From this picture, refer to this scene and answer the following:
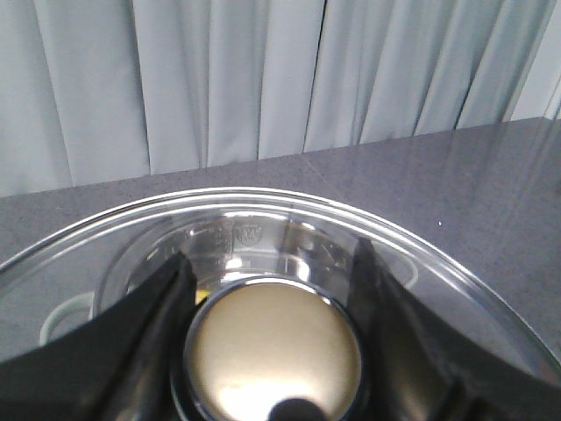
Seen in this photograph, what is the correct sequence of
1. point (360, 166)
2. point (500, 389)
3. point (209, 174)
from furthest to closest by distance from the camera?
point (360, 166) > point (209, 174) > point (500, 389)

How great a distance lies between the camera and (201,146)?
716 millimetres

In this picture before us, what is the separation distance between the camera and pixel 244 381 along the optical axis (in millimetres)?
87

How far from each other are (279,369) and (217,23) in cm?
59.7

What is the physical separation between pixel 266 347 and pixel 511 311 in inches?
4.00

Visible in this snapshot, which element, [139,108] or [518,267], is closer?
[518,267]

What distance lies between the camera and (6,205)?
0.607 metres

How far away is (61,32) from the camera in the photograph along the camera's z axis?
1.756 ft

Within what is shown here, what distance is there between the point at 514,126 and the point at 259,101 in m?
0.647

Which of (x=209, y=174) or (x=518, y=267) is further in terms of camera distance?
(x=209, y=174)

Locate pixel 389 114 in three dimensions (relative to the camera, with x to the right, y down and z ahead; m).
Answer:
(0.215, -0.152, 0.857)

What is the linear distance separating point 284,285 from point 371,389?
0.030 metres

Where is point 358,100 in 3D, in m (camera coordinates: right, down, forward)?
(0.146, -0.171, 0.812)

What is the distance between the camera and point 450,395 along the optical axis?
2.70 inches

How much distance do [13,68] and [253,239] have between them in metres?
0.504

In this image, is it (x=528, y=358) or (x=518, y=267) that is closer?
(x=528, y=358)

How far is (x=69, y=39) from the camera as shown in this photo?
543 millimetres

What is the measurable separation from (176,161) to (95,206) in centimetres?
14.7

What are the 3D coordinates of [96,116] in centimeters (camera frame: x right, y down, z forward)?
(-26.0, -10.5, 61.0)

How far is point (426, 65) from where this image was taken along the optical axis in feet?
2.716

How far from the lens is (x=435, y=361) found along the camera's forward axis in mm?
75

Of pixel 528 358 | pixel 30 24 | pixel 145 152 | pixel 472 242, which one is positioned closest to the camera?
pixel 528 358

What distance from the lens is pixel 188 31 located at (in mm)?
604
